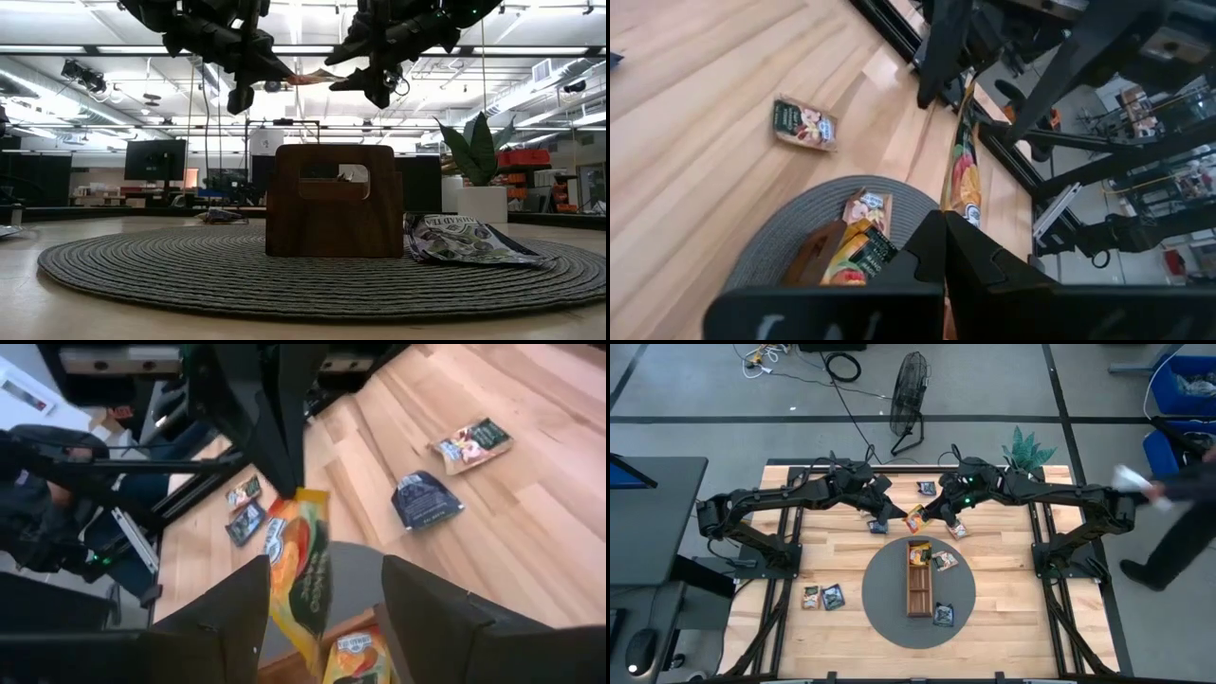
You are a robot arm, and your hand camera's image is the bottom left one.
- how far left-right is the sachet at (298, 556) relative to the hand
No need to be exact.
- Estimate: 1 centimeter left.
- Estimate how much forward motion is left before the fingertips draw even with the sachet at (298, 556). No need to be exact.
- I'd say 2 centimeters.
